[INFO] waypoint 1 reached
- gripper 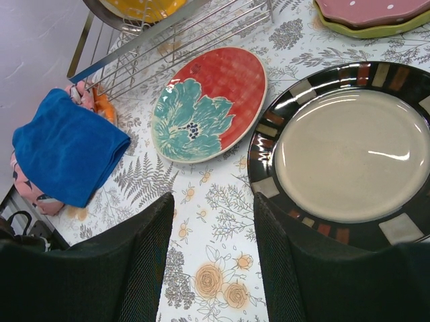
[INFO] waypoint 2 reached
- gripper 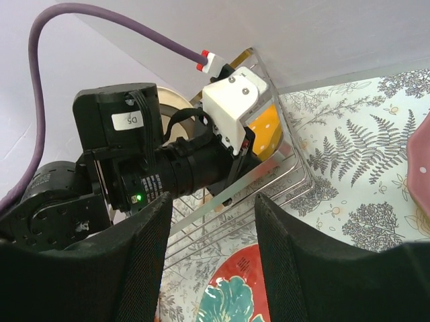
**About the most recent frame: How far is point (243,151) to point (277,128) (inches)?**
6.7in

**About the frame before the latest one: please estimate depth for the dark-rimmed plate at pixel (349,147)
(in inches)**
11.6in

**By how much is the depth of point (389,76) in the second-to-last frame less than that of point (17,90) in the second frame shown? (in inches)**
10.8in

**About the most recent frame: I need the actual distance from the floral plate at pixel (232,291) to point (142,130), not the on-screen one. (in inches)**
10.1in

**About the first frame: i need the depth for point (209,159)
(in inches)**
16.0in

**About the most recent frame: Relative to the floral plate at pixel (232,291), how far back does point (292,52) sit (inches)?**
3.3in

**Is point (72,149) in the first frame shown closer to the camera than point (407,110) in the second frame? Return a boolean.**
false

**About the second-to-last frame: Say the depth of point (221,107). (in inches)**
16.6in

